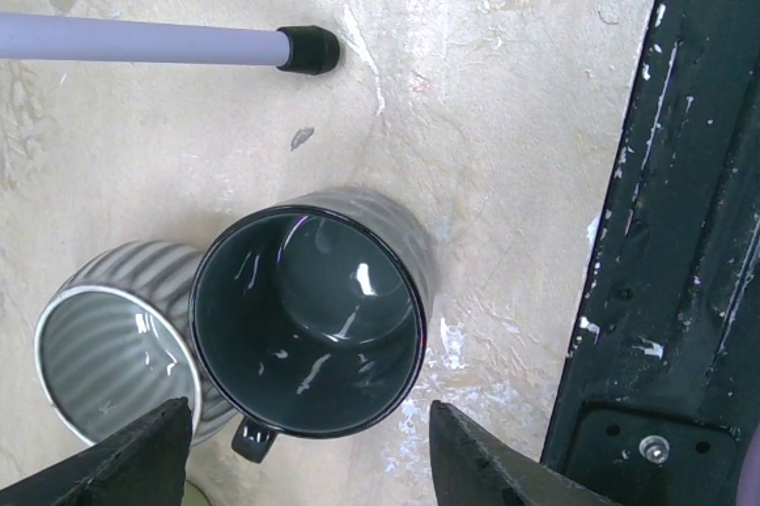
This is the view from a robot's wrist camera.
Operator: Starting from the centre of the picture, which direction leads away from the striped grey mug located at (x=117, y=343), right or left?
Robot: Right
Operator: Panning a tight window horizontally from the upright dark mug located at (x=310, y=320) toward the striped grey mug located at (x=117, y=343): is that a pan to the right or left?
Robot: Left
